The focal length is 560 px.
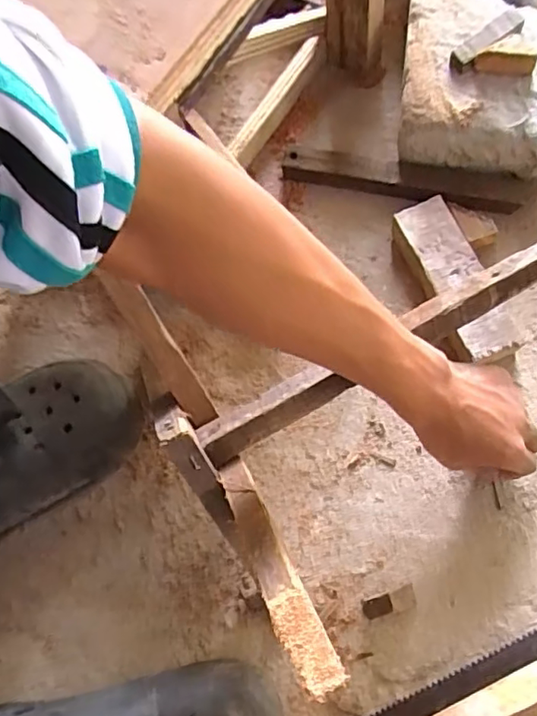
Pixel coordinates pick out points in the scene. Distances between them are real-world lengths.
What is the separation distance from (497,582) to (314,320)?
299 mm

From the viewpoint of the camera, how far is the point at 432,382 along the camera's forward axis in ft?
1.233

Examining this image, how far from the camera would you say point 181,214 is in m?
0.257

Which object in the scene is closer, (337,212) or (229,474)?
(229,474)

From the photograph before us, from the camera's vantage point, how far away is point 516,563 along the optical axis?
0.441 m

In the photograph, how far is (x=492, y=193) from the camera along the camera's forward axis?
22.24 inches

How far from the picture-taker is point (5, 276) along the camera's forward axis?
0.746 feet

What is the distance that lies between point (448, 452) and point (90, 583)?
0.326 metres

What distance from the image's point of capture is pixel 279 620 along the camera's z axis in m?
0.286

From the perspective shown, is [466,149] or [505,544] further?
[466,149]

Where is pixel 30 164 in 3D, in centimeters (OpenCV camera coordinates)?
(-7.7, -6.2, 21.0)

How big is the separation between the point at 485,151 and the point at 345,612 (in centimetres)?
45.7

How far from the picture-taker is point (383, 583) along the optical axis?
0.450 meters

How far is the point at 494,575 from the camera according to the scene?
17.27 inches

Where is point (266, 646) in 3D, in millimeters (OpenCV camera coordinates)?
(-2, 244, 446)

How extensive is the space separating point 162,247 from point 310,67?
1.609ft

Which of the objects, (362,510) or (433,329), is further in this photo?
(362,510)

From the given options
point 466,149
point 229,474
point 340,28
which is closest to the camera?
point 229,474

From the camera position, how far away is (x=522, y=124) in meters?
0.541

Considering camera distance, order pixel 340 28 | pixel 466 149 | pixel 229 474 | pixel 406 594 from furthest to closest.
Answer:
pixel 340 28 → pixel 466 149 → pixel 406 594 → pixel 229 474

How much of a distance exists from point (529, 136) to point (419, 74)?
0.123 meters

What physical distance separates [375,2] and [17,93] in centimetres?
51.4

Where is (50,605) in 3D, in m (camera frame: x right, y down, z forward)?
(-0.185, 0.215, 0.484)
